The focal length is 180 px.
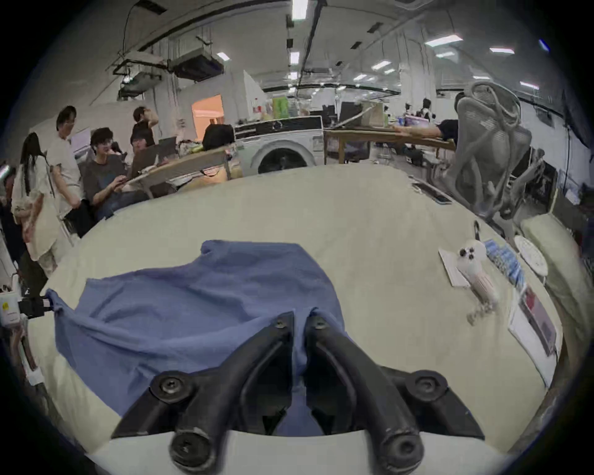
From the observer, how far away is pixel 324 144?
106.2 cm

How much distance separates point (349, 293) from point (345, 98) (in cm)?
849.3

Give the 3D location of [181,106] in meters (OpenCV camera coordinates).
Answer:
(-3.843, -4.371, 3.923)

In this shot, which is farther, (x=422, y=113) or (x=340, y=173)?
(x=422, y=113)

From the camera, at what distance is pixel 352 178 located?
65.5cm

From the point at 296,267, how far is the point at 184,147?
1.353 m

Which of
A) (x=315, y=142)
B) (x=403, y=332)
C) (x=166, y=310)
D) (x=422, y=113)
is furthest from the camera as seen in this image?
(x=422, y=113)

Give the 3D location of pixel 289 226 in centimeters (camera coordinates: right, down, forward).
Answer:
(-1.7, -2.4, 39.1)

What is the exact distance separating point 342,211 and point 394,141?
41.08 inches

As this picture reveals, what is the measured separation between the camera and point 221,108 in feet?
14.398

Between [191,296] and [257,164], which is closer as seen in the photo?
[191,296]

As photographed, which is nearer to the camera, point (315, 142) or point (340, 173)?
point (340, 173)

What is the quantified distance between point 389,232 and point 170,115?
6.525 meters

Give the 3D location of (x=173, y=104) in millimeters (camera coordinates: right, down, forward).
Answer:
(-3936, -4233, 3577)

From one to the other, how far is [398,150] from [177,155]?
4.909m

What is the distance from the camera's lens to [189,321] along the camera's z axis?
198mm

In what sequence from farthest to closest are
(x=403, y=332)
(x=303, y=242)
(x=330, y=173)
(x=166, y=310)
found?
1. (x=330, y=173)
2. (x=303, y=242)
3. (x=166, y=310)
4. (x=403, y=332)

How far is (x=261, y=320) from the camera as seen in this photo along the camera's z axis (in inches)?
6.57

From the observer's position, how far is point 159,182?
41.10 inches

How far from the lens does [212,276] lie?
242mm

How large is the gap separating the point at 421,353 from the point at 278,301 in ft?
0.619

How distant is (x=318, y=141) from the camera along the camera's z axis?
1.046 m

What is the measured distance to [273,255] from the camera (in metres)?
0.275
